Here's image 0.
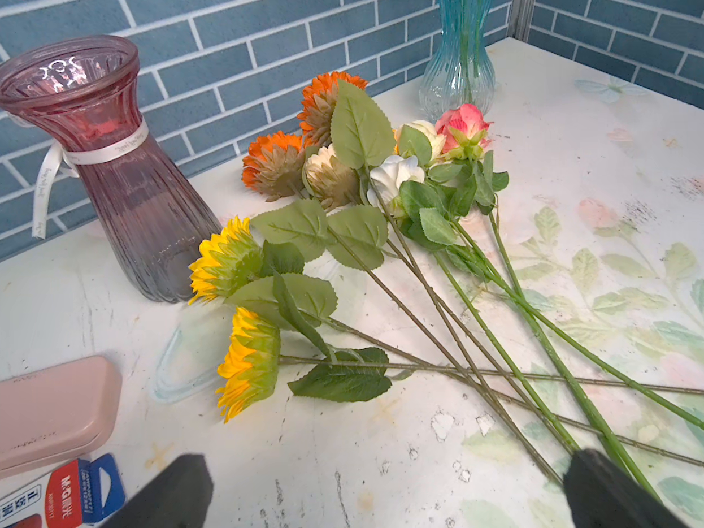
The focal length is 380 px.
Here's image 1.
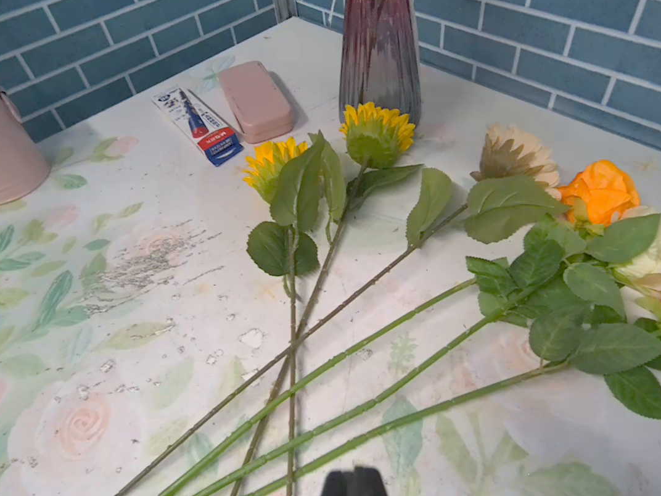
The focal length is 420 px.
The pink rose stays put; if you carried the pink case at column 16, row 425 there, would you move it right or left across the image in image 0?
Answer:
Right.
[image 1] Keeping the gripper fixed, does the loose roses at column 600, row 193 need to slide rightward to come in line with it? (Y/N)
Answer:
N.
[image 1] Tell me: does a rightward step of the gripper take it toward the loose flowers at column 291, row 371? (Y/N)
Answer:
N.
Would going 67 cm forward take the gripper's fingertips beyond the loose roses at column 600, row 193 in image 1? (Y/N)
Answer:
Y.
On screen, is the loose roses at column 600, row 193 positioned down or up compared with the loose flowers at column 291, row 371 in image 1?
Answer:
Up.
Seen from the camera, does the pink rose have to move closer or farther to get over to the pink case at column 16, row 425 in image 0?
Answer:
Closer.
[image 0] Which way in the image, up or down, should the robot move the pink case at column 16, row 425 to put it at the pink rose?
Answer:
Up.
